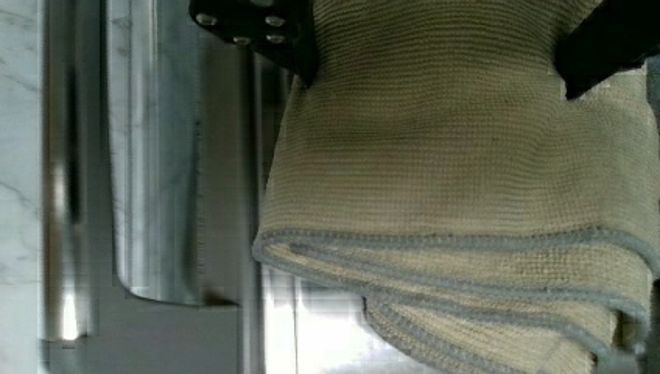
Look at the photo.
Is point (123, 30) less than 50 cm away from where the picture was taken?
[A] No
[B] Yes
B
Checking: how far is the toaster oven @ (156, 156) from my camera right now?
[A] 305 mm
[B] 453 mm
A
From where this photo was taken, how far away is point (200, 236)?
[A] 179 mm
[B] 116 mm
A
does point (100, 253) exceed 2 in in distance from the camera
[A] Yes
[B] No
A
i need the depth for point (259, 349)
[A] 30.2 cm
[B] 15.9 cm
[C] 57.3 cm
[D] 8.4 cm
B
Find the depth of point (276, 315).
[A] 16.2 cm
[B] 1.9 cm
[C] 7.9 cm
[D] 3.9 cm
A
